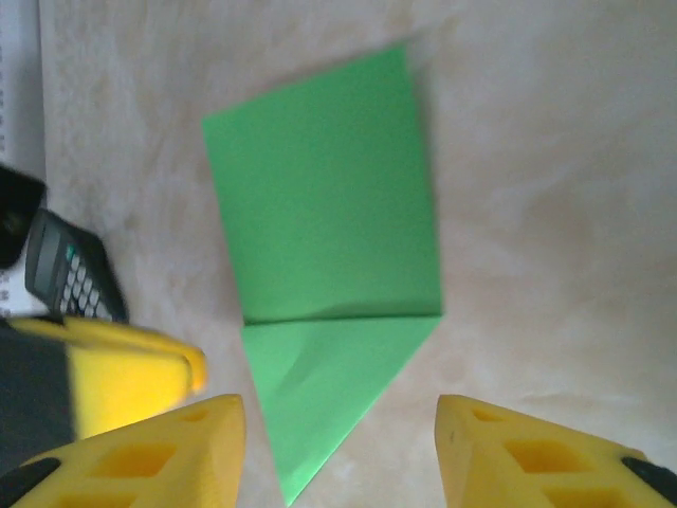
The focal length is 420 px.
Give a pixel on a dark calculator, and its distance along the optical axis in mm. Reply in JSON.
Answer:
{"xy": [66, 270], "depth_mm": 392}

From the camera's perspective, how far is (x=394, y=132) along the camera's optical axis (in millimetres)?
162

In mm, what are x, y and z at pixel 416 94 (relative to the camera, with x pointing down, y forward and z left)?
(-61, 155, -29)

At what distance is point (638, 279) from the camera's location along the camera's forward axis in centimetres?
11.0

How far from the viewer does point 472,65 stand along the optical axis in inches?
5.48

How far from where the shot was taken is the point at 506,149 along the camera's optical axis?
0.436ft

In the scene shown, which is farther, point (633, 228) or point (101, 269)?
point (101, 269)

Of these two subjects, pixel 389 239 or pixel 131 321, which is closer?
pixel 389 239

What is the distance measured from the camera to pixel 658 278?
0.107 metres

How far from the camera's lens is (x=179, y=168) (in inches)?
11.26

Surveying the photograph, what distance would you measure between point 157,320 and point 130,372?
19.5 centimetres

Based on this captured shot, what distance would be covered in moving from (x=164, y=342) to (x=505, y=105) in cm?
16.1

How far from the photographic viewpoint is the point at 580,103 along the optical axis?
0.387ft

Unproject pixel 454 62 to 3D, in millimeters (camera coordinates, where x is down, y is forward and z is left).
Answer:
(-68, 144, -40)

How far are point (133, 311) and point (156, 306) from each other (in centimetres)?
4.5

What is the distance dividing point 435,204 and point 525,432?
0.094 m

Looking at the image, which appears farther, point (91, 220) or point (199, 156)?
point (91, 220)

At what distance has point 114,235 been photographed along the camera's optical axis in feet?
1.233
